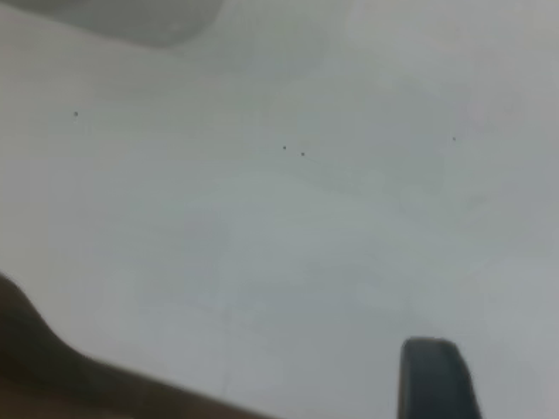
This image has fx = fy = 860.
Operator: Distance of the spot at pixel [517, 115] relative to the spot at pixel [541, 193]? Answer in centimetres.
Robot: Approx. 4.3 cm
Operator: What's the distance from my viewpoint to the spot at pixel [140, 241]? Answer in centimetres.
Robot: Approx. 42.0 cm
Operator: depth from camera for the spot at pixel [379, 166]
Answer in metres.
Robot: Approx. 0.438 m
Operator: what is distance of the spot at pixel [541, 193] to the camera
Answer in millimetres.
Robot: Approx. 439 mm
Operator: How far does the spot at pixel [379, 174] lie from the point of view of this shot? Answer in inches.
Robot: Approx. 17.2 in
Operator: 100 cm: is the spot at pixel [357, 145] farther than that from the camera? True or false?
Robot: False
